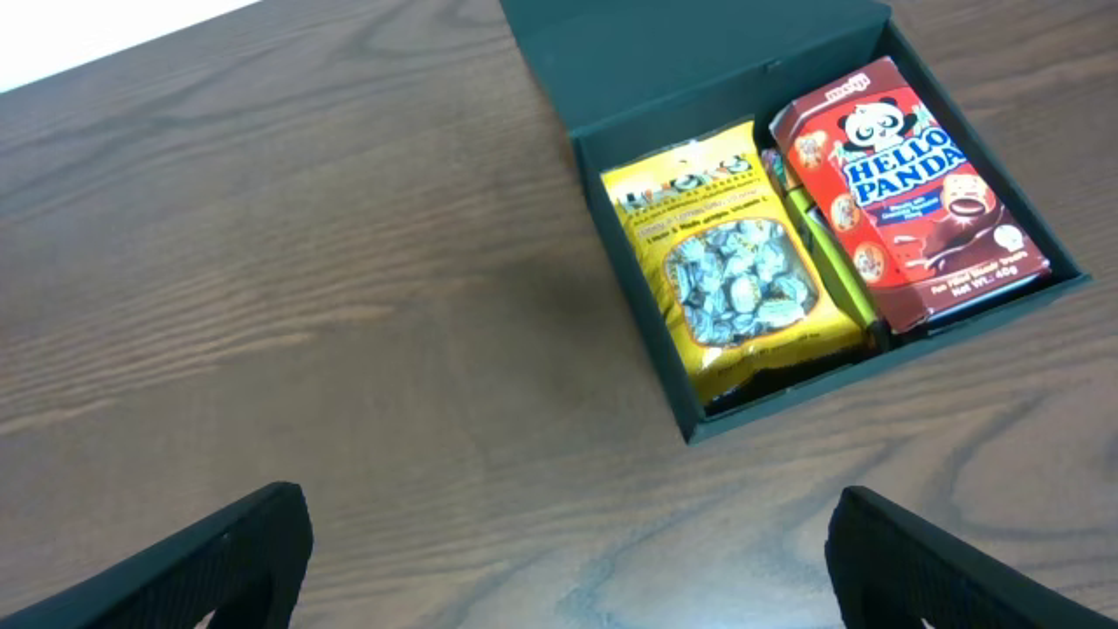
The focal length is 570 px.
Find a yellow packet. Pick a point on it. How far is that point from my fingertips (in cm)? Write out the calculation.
Where the fingertips would meet: at (557, 517), depth ≈ 9.5 cm
Yellow packet: at (755, 320), depth ≈ 32.8 cm
Forward = object depth − fingertip depth = 32.8 − 9.5 = 23.3 cm
Right of the fingertips ≈ 11.2 cm
Down from the fingertips ≈ -3.1 cm
Distance = √(forward² + right² + down²) = √(23.3² + 11.2² + (-3.1)²) = 26.0 cm
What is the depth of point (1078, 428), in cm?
31.4
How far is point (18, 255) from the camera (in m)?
0.473
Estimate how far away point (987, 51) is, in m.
0.395
